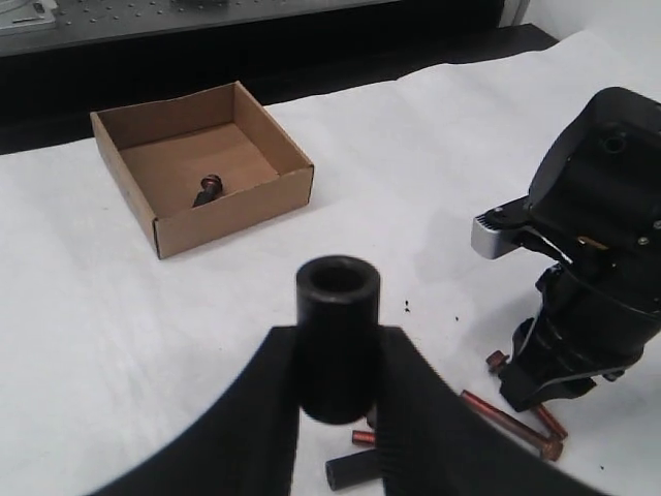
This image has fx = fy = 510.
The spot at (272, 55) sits six hundred fifty-seven millimetres from the camera.
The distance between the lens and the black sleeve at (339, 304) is ninety-six millimetres.
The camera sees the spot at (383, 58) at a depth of seven hundred twenty-one millimetres.
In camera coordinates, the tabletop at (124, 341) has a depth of three hundred seventy-two millimetres.
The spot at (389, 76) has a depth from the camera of six hundred ninety-one millimetres.
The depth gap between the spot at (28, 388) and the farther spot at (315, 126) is two hundred thirty-eight millimetres.
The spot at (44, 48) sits five hundred fourteen millimetres from the camera.
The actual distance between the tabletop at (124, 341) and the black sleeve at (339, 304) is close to three hundred twenty-two millimetres.
